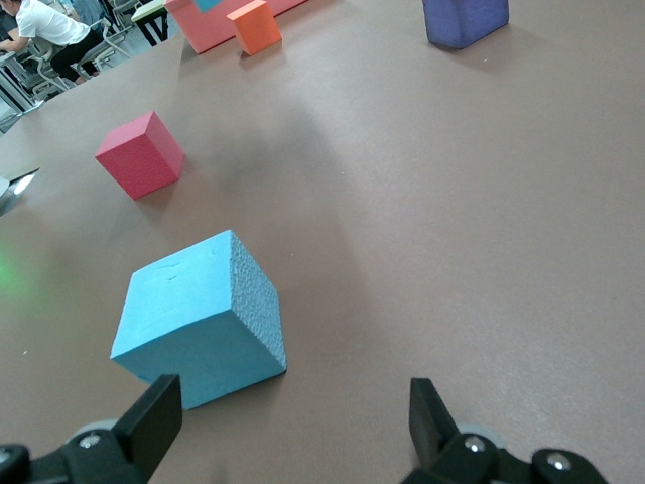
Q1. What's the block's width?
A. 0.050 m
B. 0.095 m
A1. B.

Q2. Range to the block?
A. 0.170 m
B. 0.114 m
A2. A.

